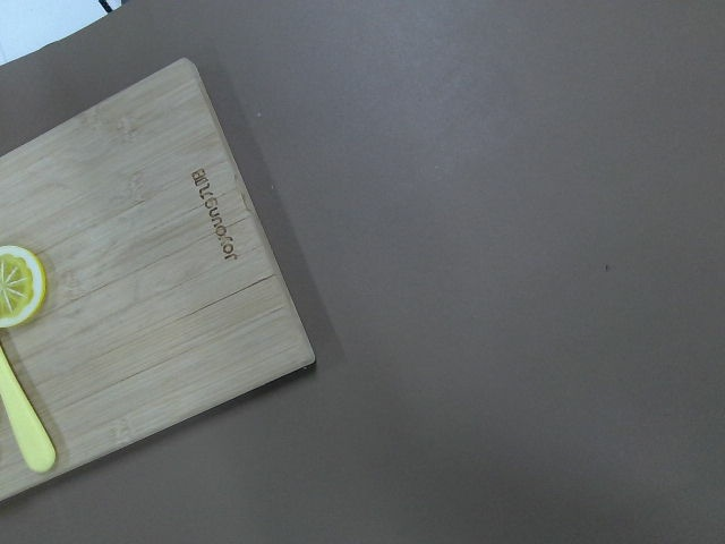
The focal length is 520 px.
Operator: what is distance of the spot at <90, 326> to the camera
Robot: 37.5 cm, roughly.
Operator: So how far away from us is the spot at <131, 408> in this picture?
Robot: It's roughly 36.4 cm from the lens.
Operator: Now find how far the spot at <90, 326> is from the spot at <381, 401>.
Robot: It's about 21.4 cm.
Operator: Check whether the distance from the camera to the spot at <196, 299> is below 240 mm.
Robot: No
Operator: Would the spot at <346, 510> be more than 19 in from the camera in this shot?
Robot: No
